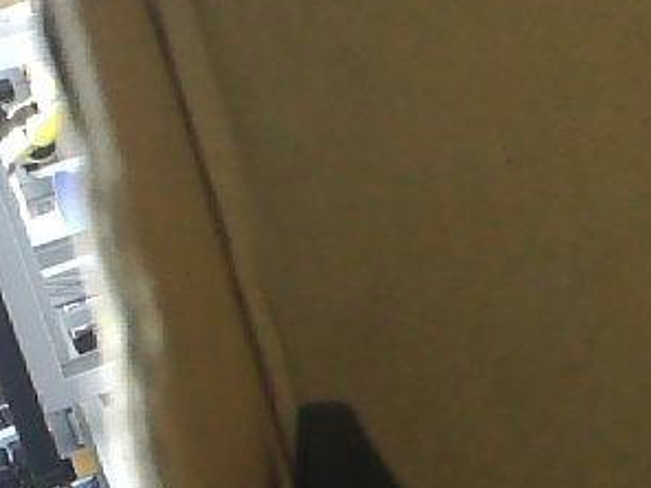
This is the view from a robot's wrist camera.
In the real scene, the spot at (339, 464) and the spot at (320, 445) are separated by 0.5 centimeters, point to point.
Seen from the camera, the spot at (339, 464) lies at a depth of 10.1 centimeters.
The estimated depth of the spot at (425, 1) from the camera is 14.8 centimeters.
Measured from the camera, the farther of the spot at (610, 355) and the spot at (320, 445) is the spot at (610, 355).
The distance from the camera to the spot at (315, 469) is 10.0 centimeters.
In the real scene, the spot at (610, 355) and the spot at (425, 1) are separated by 5.8 centimeters, point to point.
